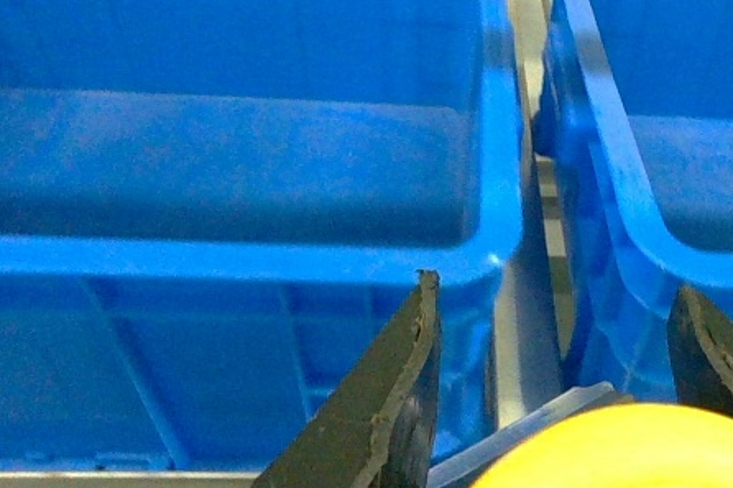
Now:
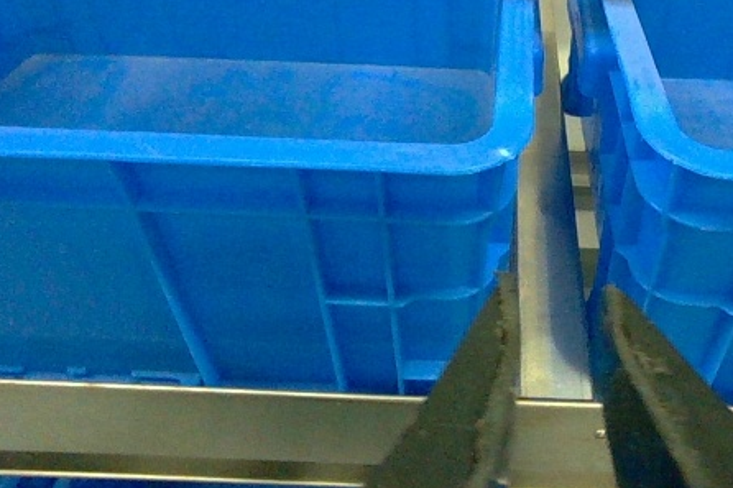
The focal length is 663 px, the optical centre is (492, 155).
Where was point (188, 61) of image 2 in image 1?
[146, 96]
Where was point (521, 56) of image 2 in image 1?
[505, 140]
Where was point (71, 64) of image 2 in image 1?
[19, 99]
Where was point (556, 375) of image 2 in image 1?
hidden
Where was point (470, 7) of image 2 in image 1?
[441, 46]
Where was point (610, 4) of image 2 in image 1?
[590, 75]
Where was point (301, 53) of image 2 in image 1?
[266, 88]
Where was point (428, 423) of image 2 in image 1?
on the gripper
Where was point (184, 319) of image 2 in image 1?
[158, 411]
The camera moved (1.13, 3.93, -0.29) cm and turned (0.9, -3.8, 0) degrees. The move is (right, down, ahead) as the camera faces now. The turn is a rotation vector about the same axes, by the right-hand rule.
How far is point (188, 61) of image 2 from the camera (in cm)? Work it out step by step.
Same point in image 1: (146, 96)
Lens distortion: small
Without the rotation = (146, 96) rotated by (-0.9, 3.8, 0) degrees = (201, 108)
Shift in y = 108 - 61 = 47 px
Pixels from centre = 108 - 155 = -47 px
Depth = (focal length × move down - pixels from centre × move ahead) / shift = (663 × 3.93 - (-47) × (-0.29)) / 47 = (2605.59 - 13.63) / 47 = 2591.96 / 47 = 55.1 cm
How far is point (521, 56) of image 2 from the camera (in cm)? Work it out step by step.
Same point in image 1: (505, 140)
Lens distortion: small
Without the rotation = (505, 140) rotated by (-0.9, 3.8, 0) degrees = (549, 150)
Shift in y = 150 - 56 = 94 px
Pixels from centre = 150 - 155 = -5 px
Depth = (focal length × move down - pixels from centre × move ahead) / shift = (663 × 3.93 - (-5) × (-0.29)) / 94 = (2605.59 - 1.45) / 94 = 2604.14 / 94 = 27.7 cm
